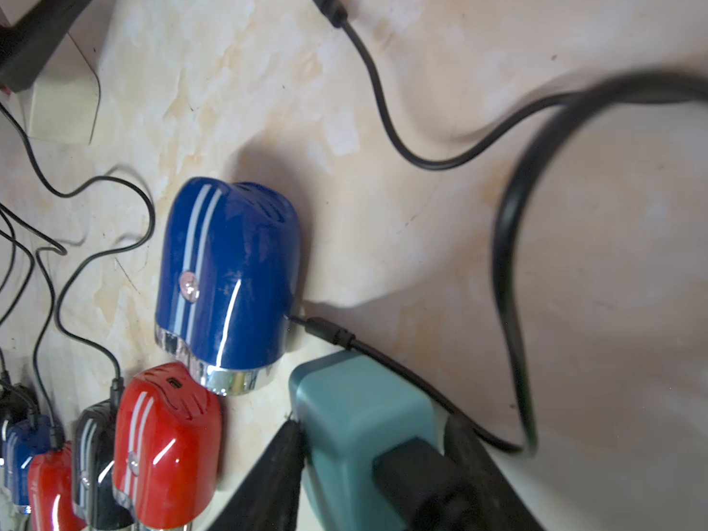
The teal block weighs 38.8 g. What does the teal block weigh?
38.8 g
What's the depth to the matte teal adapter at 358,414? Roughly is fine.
3 inches
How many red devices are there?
Two
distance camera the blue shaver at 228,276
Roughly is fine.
4 inches
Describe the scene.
Several glossy, rounded devices in blue, red and black sit in a row on a cream marbled surface, some with thin black cables attached. Dark gripper fingers are at a pale teal block at the bottom, and a thicker black cable loops across the right side.
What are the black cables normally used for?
Carrying electrical power
